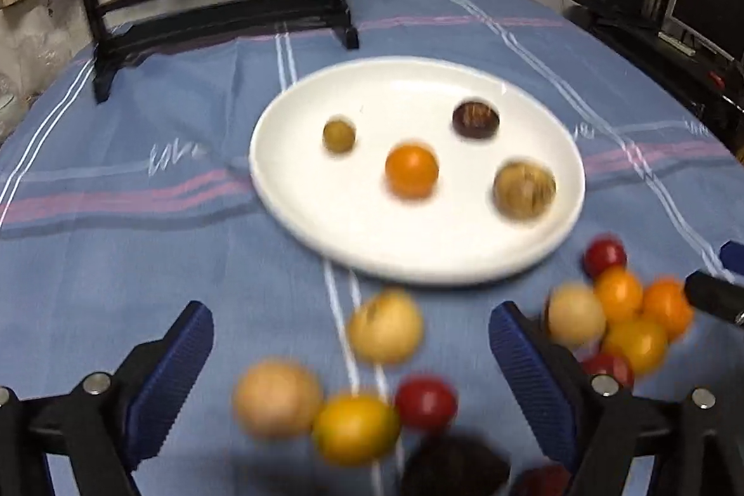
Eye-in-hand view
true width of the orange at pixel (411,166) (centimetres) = 4
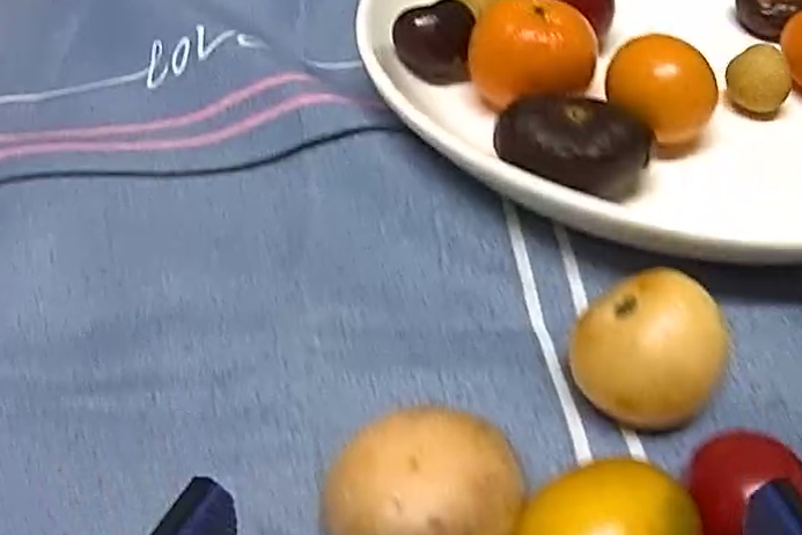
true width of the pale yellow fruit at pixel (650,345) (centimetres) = 4
